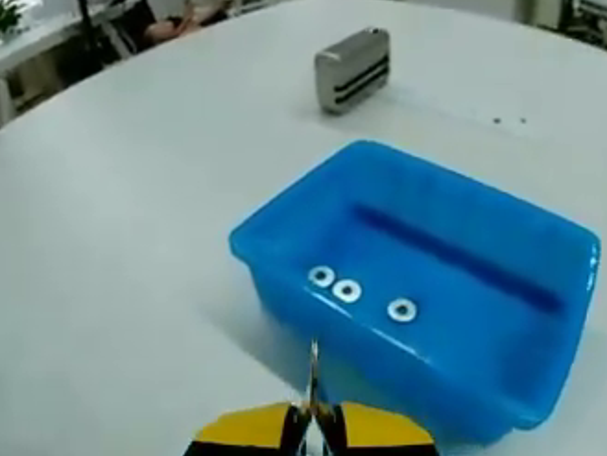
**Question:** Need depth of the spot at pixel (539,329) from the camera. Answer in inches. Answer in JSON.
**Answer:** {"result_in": 7.3}

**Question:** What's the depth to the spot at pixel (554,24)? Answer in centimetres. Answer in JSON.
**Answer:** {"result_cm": 310.9}

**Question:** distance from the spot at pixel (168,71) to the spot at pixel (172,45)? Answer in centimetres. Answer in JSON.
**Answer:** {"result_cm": 18.0}

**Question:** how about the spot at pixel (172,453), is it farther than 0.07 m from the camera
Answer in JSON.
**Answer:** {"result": true}

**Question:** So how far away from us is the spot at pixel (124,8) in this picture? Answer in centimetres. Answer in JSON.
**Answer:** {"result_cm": 174.2}

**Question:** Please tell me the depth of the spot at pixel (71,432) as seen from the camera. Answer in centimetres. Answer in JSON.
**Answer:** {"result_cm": 16.4}

